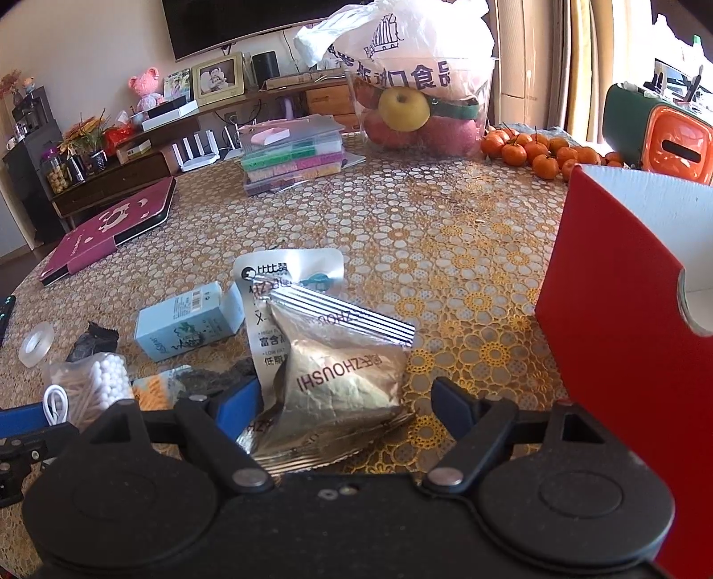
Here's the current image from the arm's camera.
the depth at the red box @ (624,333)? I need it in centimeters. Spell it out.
eleven centimetres
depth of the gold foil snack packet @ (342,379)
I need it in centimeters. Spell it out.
fourteen centimetres
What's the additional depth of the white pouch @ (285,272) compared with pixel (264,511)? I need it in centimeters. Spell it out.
fifteen centimetres
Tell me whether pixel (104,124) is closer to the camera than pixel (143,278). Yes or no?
no
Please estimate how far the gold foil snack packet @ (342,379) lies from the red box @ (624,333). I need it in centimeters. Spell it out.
thirteen centimetres
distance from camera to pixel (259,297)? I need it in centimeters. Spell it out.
twenty centimetres
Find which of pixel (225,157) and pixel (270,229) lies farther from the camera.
pixel (225,157)
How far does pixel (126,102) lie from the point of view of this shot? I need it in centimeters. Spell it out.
one hundred forty-seven centimetres
